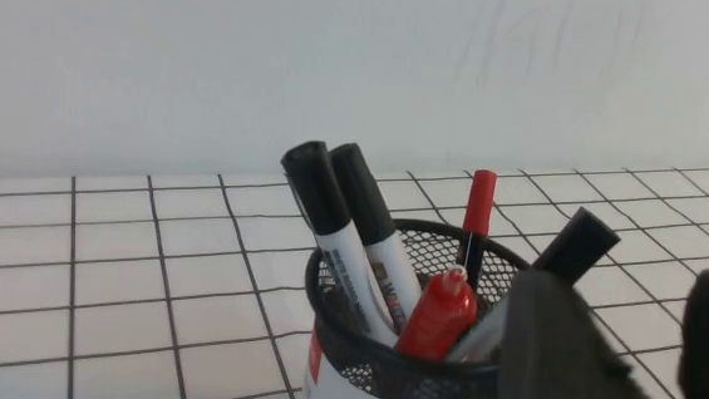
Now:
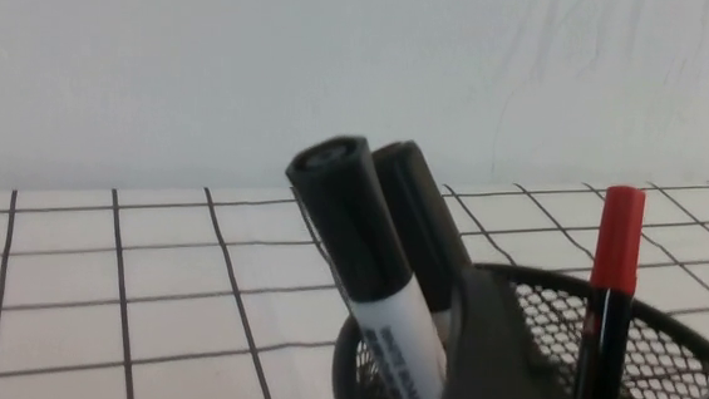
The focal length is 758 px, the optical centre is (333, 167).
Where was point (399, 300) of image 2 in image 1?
[343, 234]
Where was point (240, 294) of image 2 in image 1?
[246, 253]
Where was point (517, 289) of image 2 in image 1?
[422, 234]
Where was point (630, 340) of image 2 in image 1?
[486, 264]
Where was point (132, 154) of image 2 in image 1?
[161, 149]
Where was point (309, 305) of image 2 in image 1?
[298, 261]
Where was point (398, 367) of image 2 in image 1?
[342, 273]
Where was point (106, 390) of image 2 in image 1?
[154, 317]
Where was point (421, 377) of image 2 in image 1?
[356, 280]
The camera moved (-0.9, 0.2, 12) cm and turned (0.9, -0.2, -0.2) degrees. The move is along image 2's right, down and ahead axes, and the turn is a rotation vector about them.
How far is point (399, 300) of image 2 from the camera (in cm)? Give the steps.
In image 1: (343, 234)
Lens distortion: small
Without the rotation = (343, 234) rotated by (-0.9, 0.2, 0.2) degrees = (345, 246)
Parallax in x = 345 - 399 = -54 px
Pixels from centre = 345 - 333 = 12 px
Depth = (focal length * move right - pixels from centre * move ahead) / parallax = (758 * (-0.9) - 12 * 12) / (-54) = (-682.2 - 144) / (-54) = -826.2 / (-54) = 15.3 cm
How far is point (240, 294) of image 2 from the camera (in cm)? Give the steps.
In image 1: (246, 253)
Lens distortion: small
Without the rotation = (246, 253) rotated by (-0.9, 0.2, 0.2) degrees = (248, 265)
Parallax in y = 265 - 294 = -29 px
Pixels from centre = 265 - 167 = 98 px
Depth = (focal length * move down - pixels from centre * move ahead) / parallax = (758 * 0.2 - 98 * 12) / (-29) = (151.6 - 1176) / (-29) = -1024.4 / (-29) = 35.3 cm
